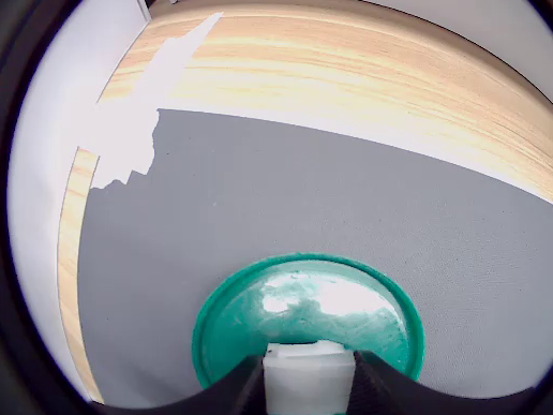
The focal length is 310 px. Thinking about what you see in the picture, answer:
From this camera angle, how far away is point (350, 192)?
108 millimetres

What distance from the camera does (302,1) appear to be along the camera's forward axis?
0.136 metres

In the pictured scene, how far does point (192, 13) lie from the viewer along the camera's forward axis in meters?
0.146

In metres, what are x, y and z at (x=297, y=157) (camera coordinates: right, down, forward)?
(0.008, -0.019, 0.113)

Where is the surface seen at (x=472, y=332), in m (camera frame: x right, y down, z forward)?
(0.080, 0.055, 0.088)

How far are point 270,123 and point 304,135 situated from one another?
0.015 m

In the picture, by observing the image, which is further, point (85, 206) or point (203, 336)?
point (85, 206)

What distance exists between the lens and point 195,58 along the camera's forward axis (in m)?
0.133

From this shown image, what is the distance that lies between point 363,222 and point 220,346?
0.071 m

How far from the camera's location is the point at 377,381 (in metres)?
0.054

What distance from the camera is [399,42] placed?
122 mm

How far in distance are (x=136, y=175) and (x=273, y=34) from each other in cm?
9.6

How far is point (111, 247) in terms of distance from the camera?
0.115 m

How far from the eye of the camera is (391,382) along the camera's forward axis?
5.2 cm

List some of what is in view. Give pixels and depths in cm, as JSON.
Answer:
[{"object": "green lid", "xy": [312, 307], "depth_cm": 9.7}, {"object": "white terminal", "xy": [305, 376], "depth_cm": 7.2}]

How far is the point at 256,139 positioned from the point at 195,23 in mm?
101
